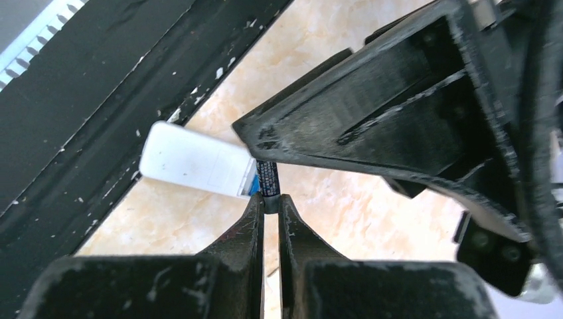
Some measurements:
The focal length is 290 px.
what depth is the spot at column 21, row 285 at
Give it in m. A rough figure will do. 0.25 m.
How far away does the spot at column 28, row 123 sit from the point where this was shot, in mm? 222 mm.
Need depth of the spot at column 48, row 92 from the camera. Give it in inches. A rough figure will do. 9 in.
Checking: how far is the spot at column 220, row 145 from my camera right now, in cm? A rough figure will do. 29 cm.
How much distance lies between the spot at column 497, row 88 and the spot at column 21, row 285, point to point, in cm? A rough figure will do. 37 cm.
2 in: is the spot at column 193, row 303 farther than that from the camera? No.
